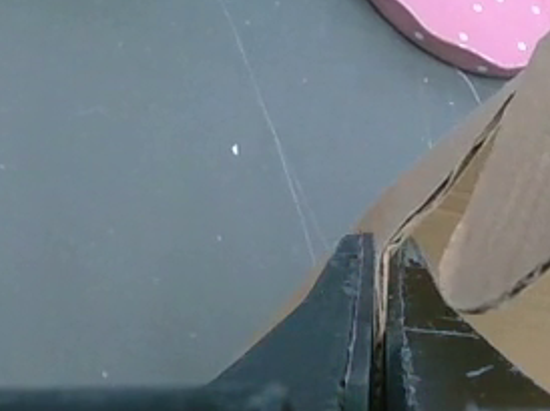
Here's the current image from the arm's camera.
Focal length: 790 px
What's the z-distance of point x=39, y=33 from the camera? Around 0.383 m.
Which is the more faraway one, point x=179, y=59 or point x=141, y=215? Point x=179, y=59.
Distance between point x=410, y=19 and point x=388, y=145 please Around 0.091 m.
